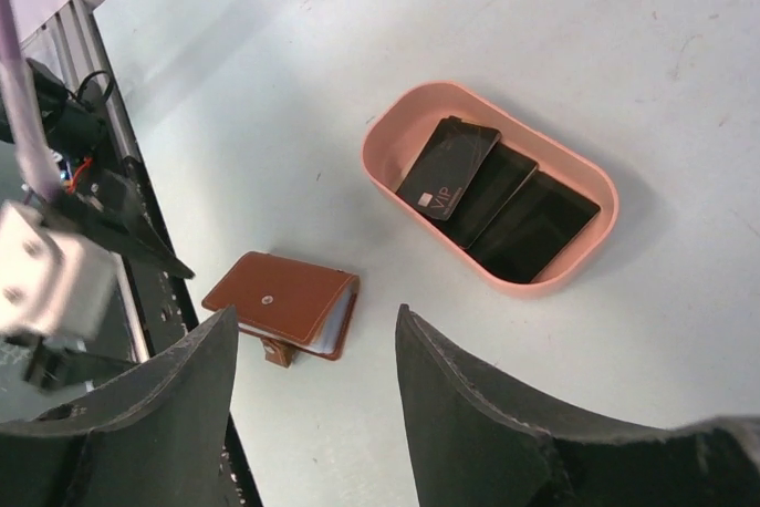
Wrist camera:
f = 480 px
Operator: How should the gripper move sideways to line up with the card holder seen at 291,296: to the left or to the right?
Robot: left
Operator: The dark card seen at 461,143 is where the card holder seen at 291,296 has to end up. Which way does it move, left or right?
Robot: right
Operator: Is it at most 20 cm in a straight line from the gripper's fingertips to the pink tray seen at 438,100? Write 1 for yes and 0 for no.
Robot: 0
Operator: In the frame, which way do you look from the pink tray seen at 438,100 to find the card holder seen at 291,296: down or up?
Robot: down
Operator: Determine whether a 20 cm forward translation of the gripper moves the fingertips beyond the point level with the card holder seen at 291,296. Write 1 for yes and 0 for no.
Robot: 1
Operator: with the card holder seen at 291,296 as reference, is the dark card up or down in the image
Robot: up
